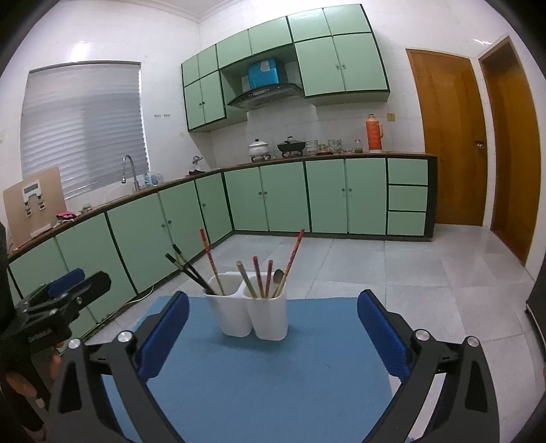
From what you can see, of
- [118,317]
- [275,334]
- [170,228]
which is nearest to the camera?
[275,334]

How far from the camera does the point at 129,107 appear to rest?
150.5cm

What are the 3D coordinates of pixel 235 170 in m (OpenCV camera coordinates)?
(-0.390, -0.641, 2.114)

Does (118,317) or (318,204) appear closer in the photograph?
(118,317)

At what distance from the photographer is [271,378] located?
0.947 feet

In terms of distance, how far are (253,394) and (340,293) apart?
3.424 ft

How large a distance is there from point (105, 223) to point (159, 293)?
2.239 ft

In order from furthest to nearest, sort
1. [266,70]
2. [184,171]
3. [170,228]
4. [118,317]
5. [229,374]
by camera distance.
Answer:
[184,171] > [266,70] > [170,228] > [118,317] > [229,374]

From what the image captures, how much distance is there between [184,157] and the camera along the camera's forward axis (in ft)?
7.528

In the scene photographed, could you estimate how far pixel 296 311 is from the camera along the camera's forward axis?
44.3cm

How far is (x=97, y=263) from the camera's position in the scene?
1027 millimetres

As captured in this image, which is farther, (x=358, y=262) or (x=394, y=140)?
(x=394, y=140)

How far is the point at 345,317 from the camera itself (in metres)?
0.398

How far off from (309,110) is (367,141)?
723 millimetres

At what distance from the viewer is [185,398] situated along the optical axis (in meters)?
0.248

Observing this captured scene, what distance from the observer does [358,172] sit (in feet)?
5.260

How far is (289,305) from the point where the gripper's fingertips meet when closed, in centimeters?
36.6

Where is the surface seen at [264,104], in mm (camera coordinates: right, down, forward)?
(-101, -1507, 2140)

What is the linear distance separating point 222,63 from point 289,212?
187.2 centimetres

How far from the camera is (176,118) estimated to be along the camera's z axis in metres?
2.096

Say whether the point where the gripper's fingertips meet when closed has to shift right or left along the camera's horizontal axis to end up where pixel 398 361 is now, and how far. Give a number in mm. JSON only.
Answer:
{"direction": "right", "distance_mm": 53}

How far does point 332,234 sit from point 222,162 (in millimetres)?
1829

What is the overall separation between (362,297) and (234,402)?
29.4cm

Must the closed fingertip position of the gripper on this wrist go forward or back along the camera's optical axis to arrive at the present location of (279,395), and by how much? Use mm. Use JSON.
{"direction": "forward", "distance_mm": 127}

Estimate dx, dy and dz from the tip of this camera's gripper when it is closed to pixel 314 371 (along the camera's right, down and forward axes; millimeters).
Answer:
(68, 198, 161)

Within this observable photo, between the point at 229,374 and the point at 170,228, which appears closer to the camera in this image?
the point at 229,374

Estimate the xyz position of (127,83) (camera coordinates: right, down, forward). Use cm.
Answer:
(-154.5, -157.9, 138.8)
